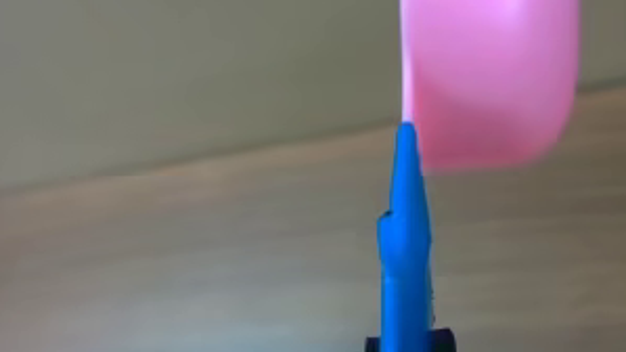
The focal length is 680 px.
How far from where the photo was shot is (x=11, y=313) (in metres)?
0.668

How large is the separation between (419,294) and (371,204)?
0.436 metres

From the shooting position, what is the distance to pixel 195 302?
557mm

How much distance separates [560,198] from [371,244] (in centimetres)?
14.1

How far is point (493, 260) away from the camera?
1.448ft

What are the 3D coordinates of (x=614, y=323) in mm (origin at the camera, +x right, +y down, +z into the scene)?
(176, 87, 379)

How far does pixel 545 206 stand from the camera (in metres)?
0.442

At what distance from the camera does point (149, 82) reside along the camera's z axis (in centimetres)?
57.7

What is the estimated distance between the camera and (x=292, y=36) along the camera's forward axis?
0.500 m

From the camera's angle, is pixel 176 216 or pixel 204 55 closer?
pixel 204 55

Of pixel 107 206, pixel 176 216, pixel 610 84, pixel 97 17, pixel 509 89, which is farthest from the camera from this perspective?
pixel 107 206

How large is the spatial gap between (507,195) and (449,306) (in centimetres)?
8.8

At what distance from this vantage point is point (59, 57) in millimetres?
571

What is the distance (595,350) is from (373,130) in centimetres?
25.7

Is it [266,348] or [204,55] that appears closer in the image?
[266,348]

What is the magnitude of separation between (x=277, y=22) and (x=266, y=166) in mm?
153

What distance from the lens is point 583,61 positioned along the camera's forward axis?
0.461 metres

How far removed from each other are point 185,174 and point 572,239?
0.367 m

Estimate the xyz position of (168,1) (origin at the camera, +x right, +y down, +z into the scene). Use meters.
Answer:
(-0.099, -0.124, 0.495)

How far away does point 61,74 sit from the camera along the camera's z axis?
1.931 ft

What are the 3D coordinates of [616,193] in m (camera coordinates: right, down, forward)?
(0.198, 0.012, 0.419)

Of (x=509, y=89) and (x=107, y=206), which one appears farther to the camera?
(x=107, y=206)

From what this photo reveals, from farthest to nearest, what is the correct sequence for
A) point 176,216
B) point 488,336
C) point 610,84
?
1. point 176,216
2. point 610,84
3. point 488,336
